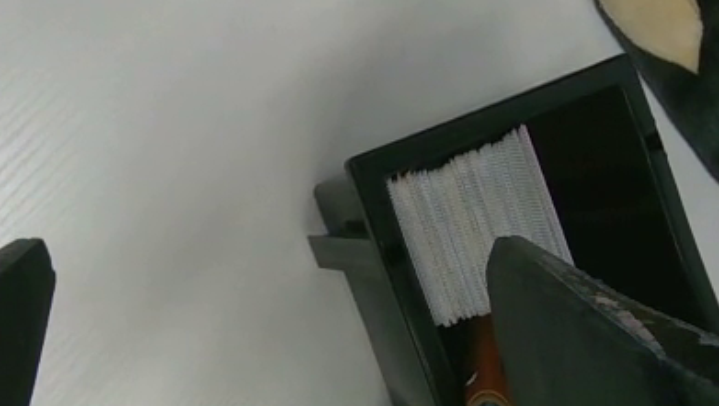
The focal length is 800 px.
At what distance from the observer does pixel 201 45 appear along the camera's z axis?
1.055ft

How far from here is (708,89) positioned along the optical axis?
0.387 metres

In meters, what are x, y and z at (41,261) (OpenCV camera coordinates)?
(-0.057, 0.011, 0.138)

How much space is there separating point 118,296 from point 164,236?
0.030m

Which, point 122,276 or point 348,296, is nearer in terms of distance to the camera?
point 122,276

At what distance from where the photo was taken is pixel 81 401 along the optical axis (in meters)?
0.301

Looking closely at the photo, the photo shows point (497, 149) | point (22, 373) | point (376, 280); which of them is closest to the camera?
point (22, 373)

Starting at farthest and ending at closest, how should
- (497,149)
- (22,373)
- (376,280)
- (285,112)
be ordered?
(285,112), (376,280), (497,149), (22,373)

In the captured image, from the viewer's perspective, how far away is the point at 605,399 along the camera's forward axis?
0.103 meters

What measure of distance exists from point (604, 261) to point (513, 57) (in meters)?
0.105

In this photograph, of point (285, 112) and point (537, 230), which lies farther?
point (285, 112)

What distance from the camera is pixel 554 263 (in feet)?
0.427

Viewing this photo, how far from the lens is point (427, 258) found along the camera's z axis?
27.3 cm

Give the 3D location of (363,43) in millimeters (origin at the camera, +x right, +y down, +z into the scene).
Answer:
(1, -70, 348)

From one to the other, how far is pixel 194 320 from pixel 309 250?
0.056 m

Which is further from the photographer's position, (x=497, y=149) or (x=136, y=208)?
(x=136, y=208)

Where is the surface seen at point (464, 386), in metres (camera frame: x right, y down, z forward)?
(0.034, 0.061, 0.273)

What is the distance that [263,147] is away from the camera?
330 mm

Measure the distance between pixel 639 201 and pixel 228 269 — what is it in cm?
16.2

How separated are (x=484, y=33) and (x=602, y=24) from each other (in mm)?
65

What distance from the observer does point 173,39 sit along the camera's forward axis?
318 millimetres

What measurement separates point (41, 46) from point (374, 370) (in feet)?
0.628

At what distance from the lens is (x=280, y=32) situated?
0.334 metres
